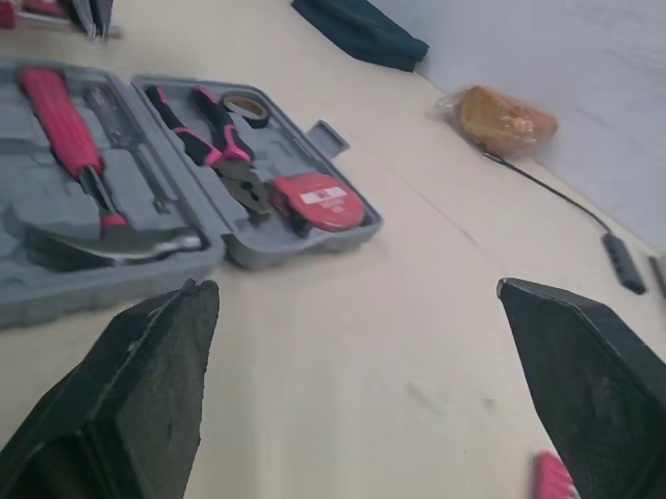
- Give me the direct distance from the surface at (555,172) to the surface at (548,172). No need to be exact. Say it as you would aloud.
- one centimetre
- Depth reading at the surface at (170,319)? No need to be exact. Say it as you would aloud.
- seven centimetres
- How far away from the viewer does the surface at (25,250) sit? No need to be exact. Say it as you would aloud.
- eighteen centimetres
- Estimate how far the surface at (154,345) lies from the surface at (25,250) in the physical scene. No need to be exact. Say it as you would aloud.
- sixteen centimetres
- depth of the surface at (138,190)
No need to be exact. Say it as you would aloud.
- twenty-three centimetres
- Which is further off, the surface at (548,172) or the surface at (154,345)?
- the surface at (548,172)
